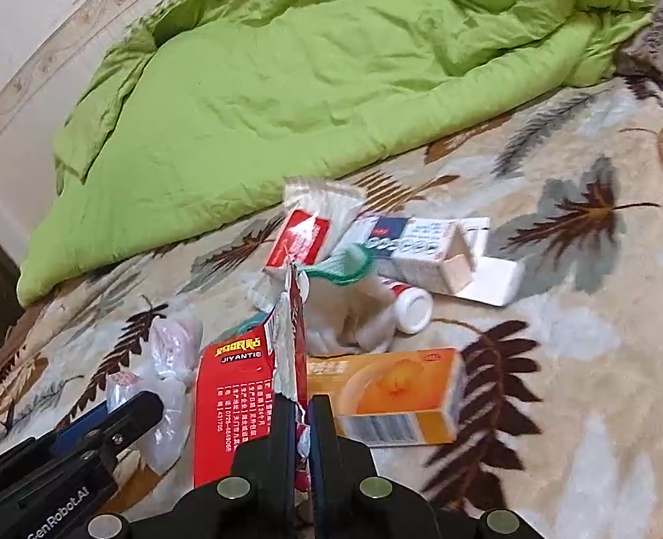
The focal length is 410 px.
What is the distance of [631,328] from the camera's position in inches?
7.24

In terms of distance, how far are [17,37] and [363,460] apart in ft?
4.272

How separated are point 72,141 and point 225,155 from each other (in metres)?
0.396

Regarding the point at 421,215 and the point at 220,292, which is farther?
the point at 220,292

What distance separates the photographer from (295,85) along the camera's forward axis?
0.583 meters

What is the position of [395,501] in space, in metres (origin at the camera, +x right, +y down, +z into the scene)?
(0.014, 0.047, 0.074)

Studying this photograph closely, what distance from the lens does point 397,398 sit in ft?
0.640

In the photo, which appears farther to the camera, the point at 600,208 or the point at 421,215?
the point at 421,215

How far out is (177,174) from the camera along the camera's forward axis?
594 mm

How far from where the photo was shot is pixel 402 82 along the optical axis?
55.8 centimetres

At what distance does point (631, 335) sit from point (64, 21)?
1.235 m

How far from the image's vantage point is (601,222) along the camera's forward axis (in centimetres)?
26.2

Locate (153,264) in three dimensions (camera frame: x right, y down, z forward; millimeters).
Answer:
(-279, -11, 605)

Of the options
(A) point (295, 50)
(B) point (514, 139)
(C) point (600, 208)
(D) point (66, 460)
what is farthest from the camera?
(A) point (295, 50)

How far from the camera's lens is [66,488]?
0.108m

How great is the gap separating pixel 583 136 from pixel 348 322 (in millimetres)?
327

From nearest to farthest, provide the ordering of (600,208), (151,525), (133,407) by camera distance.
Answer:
(151,525) → (133,407) → (600,208)

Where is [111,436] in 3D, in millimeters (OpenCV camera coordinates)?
(-99, 75, 156)

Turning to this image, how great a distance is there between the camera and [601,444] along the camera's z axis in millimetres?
145

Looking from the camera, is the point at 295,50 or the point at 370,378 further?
the point at 295,50

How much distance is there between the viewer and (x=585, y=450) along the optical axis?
147mm

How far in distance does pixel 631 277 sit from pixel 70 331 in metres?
0.700

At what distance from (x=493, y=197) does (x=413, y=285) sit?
5.49 inches
